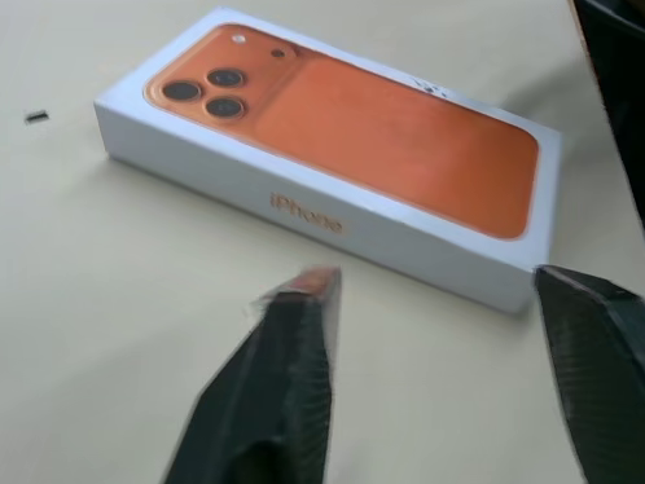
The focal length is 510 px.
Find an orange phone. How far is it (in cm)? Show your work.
Pixel: (390, 139)
Edge pixels: (179, 57), (531, 191)
Apparent size = sqrt((531 - 179)**2 + (191 - 57)**2) = 377 px
Physical size ~ 16.1 cm
Depth = focal length * physical size / apparent size = 510 * 16.1 / 377 = 21.8 cm
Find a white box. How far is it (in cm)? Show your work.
Pixel: (451, 253)
Edge pixels: (136, 68), (550, 229)
Apparent size = sqrt((550 - 136)**2 + (229 - 68)**2) = 444 px
Physical size ~ 18.1 cm
Depth = focal length * physical size / apparent size = 510 * 18.1 / 444 = 20.8 cm
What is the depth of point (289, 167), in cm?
19.1
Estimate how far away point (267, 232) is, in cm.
21.3
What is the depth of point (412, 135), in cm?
21.9
